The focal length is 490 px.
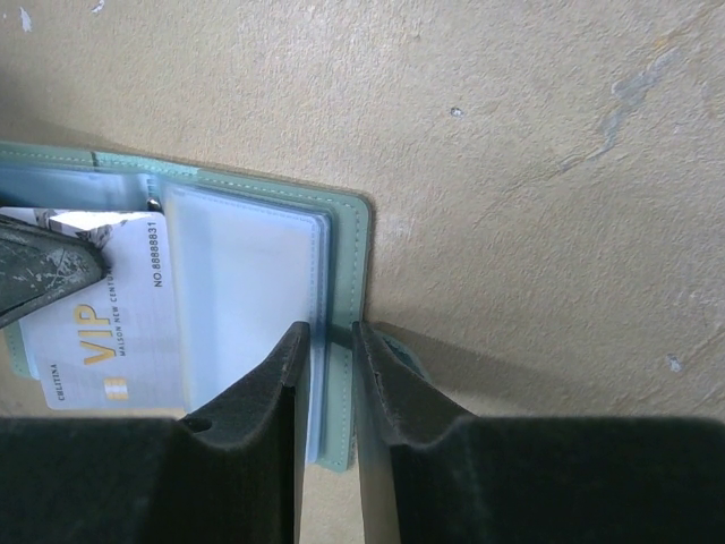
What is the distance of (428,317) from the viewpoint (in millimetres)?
142

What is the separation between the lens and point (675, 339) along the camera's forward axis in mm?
118

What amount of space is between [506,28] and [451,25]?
0.01 meters

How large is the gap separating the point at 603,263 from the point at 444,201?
40mm

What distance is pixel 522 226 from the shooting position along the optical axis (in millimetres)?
122

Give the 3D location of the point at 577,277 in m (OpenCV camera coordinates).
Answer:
(0.052, 0.001, 0.122)

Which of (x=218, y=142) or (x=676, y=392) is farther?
(x=218, y=142)

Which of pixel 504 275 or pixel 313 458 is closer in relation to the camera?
pixel 504 275

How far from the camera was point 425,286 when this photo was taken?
139 millimetres

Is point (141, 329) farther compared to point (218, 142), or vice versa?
point (141, 329)

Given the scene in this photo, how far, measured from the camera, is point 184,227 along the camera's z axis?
0.508 ft

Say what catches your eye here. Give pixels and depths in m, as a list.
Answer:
- pale blue-white credit card (112, 329): 0.175 m

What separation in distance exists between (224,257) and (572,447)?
13.4 centimetres

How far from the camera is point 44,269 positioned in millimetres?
153

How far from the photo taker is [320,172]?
139 millimetres

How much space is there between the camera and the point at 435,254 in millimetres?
134

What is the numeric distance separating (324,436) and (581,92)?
131 millimetres

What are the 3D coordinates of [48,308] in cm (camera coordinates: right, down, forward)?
(-11.4, 1.3, 17.1)
